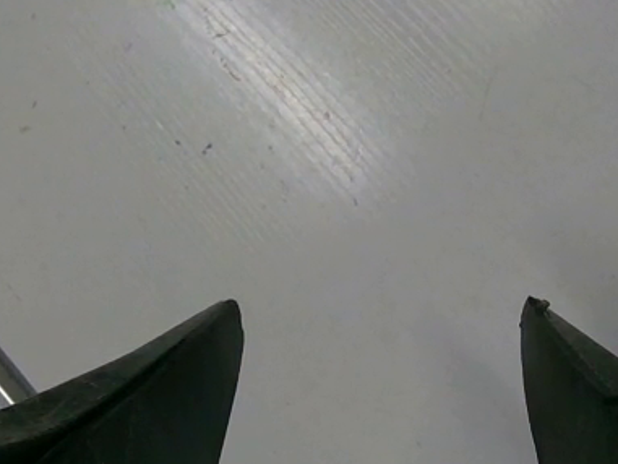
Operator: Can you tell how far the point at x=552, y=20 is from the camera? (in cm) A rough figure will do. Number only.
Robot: 24
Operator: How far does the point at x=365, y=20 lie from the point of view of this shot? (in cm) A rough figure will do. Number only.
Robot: 27
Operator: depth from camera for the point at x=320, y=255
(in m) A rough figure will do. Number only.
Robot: 0.29
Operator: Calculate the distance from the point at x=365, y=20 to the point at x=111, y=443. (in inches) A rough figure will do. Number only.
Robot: 9
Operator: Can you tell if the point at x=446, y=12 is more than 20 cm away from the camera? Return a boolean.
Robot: True
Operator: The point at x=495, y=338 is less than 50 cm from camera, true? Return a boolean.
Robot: True
